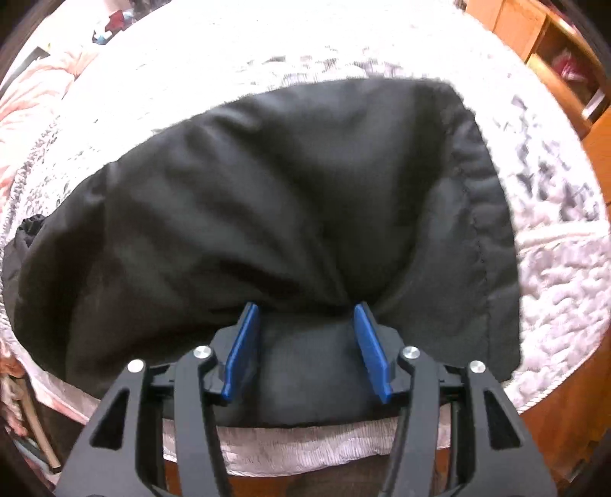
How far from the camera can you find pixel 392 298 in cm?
11.2

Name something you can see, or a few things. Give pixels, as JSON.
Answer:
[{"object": "white-grey textured bedspread", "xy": [553, 267]}]

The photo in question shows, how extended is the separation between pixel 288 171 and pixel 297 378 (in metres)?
0.101

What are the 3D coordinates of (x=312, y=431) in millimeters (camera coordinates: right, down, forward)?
(3, 101, 103)

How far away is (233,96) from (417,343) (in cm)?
22.3

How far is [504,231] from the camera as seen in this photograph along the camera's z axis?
10.2cm

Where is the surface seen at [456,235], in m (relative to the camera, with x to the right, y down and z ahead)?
(0.079, -0.008, 0.106)

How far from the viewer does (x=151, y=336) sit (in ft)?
0.344

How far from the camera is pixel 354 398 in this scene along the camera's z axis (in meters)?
0.097

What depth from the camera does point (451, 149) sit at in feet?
0.377

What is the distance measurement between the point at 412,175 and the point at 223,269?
10.8 centimetres

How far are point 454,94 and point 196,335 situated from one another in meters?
0.235

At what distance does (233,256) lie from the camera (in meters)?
0.105

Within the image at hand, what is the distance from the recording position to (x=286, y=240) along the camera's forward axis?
0.108 meters

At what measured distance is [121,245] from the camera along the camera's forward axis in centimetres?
10.3
